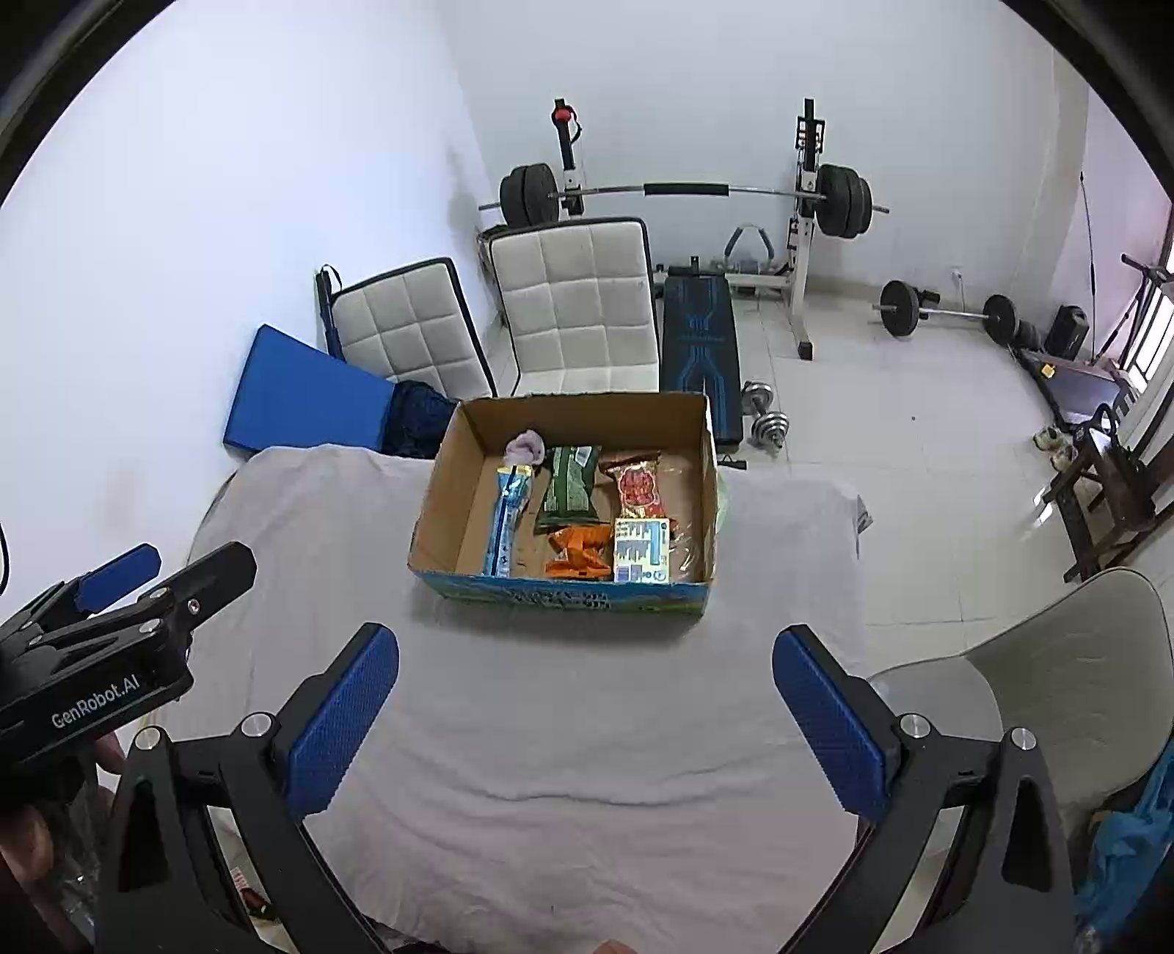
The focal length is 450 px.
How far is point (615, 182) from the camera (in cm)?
161.9
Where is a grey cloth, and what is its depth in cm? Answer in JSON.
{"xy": [556, 783], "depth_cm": 40.6}
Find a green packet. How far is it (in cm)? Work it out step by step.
Pixel: (569, 505)
Opposite edges: (567, 447), (568, 525)
Size in the image = sqrt((568 - 567)**2 + (525 - 447)**2) = 78 px
Real size ~ 10.1 cm
Depth = focal length * real size / size in the image = 450 * 10.1 / 78 = 58.3 cm
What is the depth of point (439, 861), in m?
0.358
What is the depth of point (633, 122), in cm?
137.4
